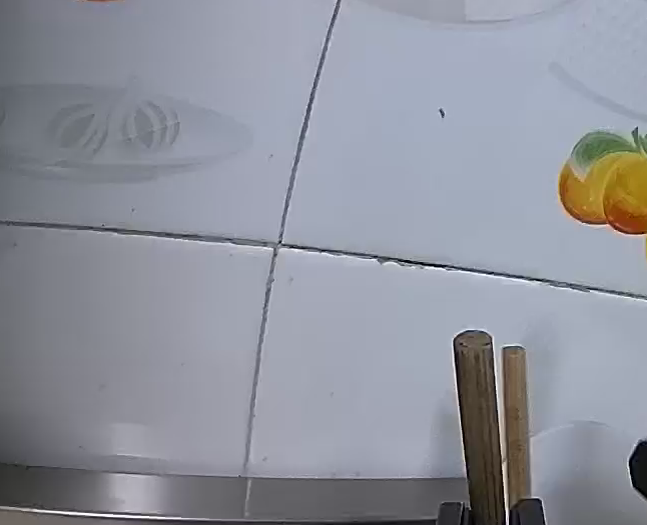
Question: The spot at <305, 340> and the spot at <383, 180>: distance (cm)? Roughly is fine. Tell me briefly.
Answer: Estimated: 7cm.

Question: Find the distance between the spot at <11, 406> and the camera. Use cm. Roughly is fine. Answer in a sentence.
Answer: The spot at <11, 406> sits about 23cm away.

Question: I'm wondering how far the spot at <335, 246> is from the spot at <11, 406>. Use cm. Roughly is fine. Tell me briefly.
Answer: ~15cm

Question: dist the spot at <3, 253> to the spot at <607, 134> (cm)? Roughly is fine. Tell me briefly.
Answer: Roughly 23cm.

